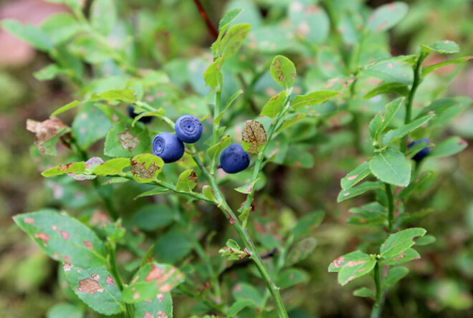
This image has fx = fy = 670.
Find out if point (397, 177) is farther than 280 mm from the camera
Reply YES or NO.

NO

Find out if point (353, 98) is farther than 500 mm from the camera
Reply YES or NO.

NO

Find out if the blueberry at (168, 147) is farther than 60 mm from the camera
Reply YES or NO.

YES

Find out if the brown spotted leaf at (63, 238) is farther than 380 mm from the camera
Reply YES or NO.

NO

Find out if point (149, 271) is farther than 400 mm from the camera
Reply YES or NO.

NO

Find out if point (113, 143) is farther than 70 mm from the camera
Reply YES or NO.

YES

